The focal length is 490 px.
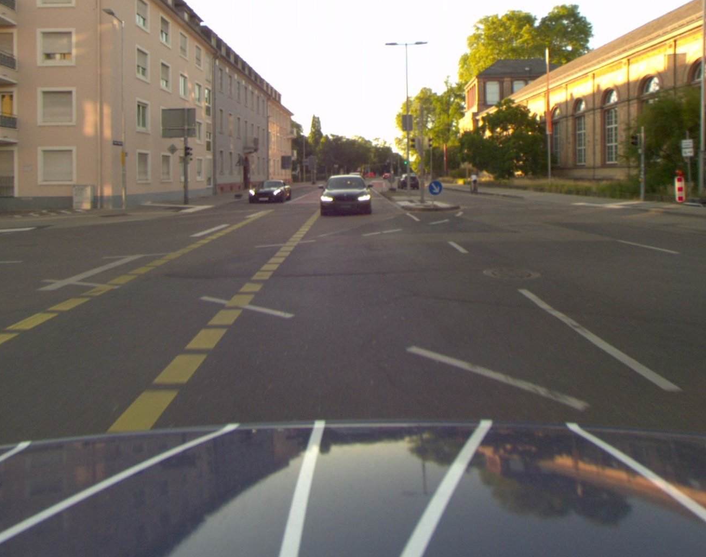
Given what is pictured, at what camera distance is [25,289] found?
7.43 metres

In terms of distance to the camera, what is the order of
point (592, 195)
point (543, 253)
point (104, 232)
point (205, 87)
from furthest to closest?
point (205, 87) → point (592, 195) → point (104, 232) → point (543, 253)

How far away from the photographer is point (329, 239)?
41.0ft

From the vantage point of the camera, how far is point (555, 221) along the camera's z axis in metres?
17.4

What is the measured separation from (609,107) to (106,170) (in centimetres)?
3588

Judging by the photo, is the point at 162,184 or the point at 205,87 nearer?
the point at 162,184

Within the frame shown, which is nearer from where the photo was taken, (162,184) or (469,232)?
(469,232)

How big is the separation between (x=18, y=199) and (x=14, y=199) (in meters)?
0.18

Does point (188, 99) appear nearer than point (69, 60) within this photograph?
No

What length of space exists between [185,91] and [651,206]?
87.8ft

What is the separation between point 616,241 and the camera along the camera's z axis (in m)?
12.4

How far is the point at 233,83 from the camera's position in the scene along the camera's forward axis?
40.8 metres

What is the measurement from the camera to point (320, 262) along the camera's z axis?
9.61 metres

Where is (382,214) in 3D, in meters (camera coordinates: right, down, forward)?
(1.11, -2.66, 19.93)

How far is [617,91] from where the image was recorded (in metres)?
35.8

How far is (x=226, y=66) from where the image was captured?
126ft

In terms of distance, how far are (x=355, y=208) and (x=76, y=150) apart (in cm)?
1297

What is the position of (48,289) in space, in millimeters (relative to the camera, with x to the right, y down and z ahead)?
(-4650, 161, 7359)

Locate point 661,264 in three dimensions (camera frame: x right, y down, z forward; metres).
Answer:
(5.52, -0.34, 9.43)

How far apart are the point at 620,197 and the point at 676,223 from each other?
392 inches

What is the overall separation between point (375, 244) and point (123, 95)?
15.7 metres

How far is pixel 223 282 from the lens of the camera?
25.3ft

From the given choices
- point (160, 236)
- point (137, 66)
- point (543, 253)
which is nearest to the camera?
point (543, 253)
